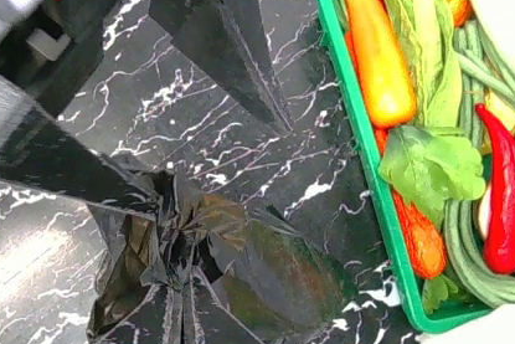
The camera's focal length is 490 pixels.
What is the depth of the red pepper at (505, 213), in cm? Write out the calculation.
True size ≈ 13.6 cm
Edges: (500, 122), (509, 272)
Size in pixels = √((509 - 500)² + (272 - 122)²) = 150 px
Distance = focal length × true size / size in pixels = 490 × 13.6 / 150 = 44.4 cm
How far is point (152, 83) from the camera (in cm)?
54.4
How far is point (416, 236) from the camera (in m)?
0.437
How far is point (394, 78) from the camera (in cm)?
44.1
